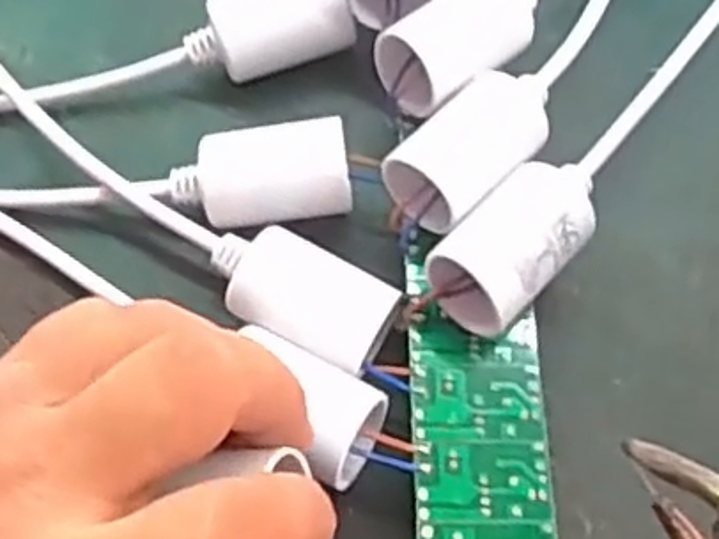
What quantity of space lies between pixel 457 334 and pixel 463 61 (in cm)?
7.9

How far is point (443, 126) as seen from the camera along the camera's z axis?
0.29 m

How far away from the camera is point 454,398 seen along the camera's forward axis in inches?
11.11

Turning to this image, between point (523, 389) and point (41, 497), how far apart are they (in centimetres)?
13.3

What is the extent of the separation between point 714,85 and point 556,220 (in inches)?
4.00

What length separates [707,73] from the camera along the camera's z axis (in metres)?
0.34

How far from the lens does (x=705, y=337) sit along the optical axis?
30.7 centimetres

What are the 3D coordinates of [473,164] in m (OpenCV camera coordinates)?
(0.032, -0.030, 0.287)

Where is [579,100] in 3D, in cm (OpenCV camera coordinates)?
(6.6, -5.1, 30.5)

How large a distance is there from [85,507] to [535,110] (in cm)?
16.6

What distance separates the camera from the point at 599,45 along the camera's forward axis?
0.31 m

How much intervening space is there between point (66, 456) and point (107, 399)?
13 millimetres

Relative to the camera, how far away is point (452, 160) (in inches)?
11.28

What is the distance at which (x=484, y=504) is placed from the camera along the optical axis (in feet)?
0.90

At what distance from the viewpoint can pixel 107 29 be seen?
344 mm

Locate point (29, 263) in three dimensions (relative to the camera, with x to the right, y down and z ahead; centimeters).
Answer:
(-10.1, -0.2, 31.3)

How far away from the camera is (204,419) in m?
0.22

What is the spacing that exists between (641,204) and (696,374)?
5.6cm
